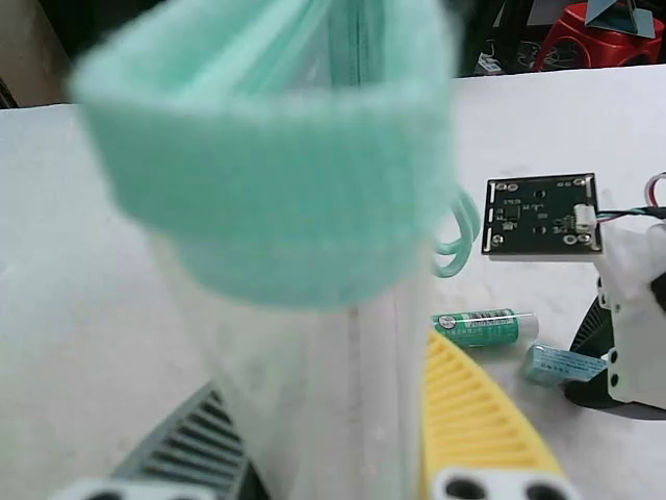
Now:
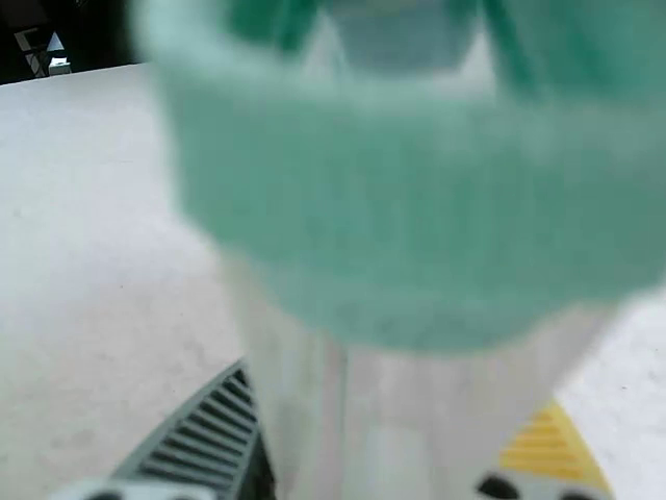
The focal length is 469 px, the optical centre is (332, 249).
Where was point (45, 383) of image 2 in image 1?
[114, 389]
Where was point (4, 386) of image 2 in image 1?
[76, 387]
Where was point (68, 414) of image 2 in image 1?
[132, 422]
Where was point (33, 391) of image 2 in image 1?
[103, 395]
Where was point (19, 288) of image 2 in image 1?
[100, 294]
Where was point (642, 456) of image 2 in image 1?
out of view
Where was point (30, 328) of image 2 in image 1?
[107, 334]
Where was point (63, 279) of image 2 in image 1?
[142, 291]
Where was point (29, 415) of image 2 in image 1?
[96, 418]
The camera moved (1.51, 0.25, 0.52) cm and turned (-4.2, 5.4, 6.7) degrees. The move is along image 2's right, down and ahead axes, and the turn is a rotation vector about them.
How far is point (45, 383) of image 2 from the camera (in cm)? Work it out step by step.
In image 1: (114, 389)
Lens distortion: small
Without the rotation = (114, 389) rotated by (4.2, -5.4, -6.7) degrees = (80, 386)
Disparity in x = 80 - 45 = 35 px
Pixels from centre = 80 - 332 = -252 px
Depth = (focal length * move right - pixels from centre * move ahead) / disparity = (469 * 1.51 - (-252) * 0.52) / 35 = (708.19 - (-131.04)) / 35 = 839.23 / 35 = 24.0 cm
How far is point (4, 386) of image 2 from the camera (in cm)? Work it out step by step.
In image 1: (76, 387)
Lens distortion: small
Without the rotation = (76, 387) rotated by (4.2, -5.4, -6.7) degrees = (39, 389)
Disparity in x = 39 - 4 = 35 px
Pixels from centre = 39 - 332 = -293 px
Depth = (focal length * move right - pixels from centre * move ahead) / disparity = (469 * 1.51 - (-293) * 0.52) / 35 = (708.19 - (-152.36)) / 35 = 860.55 / 35 = 24.6 cm
